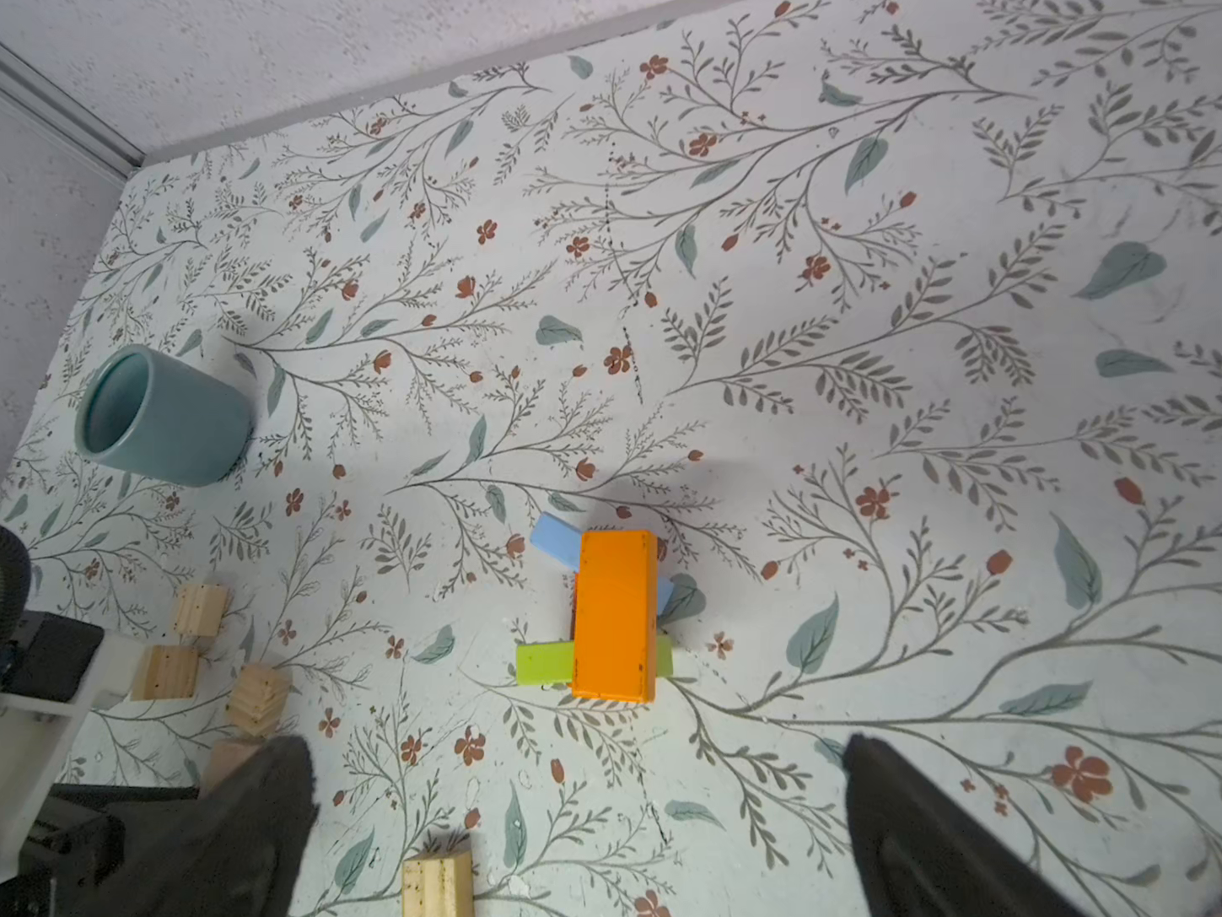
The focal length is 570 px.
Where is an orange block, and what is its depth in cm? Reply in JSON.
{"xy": [611, 612], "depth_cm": 21.2}
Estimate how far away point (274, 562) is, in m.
0.368
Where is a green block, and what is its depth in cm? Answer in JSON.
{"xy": [546, 663], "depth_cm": 23.1}
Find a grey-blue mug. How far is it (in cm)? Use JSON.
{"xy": [164, 418], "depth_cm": 35.7}
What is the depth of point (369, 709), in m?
0.309
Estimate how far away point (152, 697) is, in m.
0.341
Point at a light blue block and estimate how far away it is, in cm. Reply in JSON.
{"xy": [556, 539], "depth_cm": 24.7}
